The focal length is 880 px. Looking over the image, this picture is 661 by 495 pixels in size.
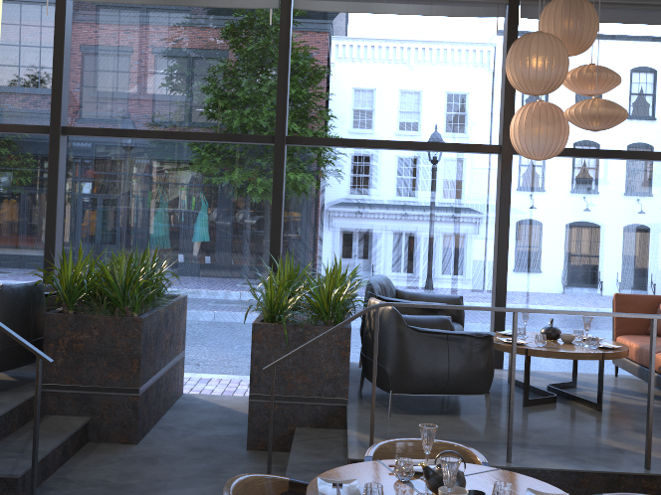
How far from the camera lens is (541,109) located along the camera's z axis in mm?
6914

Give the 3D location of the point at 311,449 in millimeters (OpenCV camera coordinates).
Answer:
(-125, 1292, 5690)

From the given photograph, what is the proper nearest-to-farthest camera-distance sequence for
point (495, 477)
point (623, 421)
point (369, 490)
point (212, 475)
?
point (369, 490) → point (495, 477) → point (212, 475) → point (623, 421)

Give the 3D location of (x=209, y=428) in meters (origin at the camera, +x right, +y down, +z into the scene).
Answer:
(-0.93, 1.39, 6.84)

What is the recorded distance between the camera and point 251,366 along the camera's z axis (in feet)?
20.5

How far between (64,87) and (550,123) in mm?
4365

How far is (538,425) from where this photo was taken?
5863 mm

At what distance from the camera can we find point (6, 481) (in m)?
4.91

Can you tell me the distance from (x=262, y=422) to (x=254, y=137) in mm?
2884

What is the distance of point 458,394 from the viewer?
596 centimetres

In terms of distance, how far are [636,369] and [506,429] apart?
210 cm

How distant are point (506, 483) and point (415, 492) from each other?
1.20ft

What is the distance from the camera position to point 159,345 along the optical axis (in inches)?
272

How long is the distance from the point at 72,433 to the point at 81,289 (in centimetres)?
107

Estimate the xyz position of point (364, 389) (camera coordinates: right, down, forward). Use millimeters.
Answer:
(263, 1088, 6831)

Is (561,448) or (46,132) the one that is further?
(46,132)

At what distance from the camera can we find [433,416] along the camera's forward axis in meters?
5.98

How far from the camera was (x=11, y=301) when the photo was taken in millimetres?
6081

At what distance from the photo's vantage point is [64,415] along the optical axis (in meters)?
6.28

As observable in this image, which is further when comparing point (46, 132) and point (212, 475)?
point (46, 132)

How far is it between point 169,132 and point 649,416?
494 centimetres

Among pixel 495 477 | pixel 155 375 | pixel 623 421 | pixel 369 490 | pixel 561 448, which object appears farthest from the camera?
pixel 155 375

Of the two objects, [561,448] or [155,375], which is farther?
[155,375]
